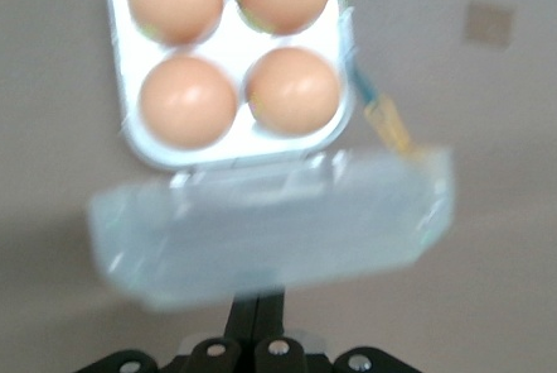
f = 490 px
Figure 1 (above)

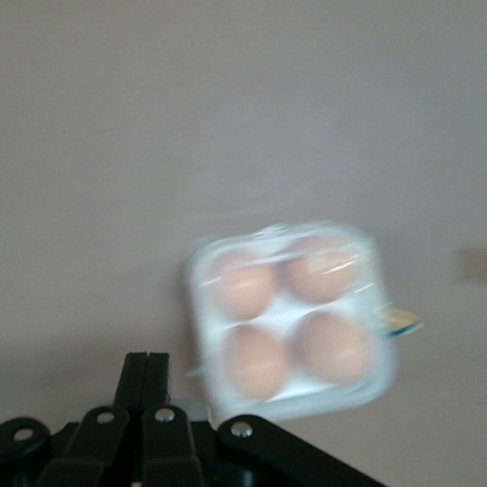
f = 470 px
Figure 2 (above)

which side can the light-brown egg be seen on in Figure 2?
right
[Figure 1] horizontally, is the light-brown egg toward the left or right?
left
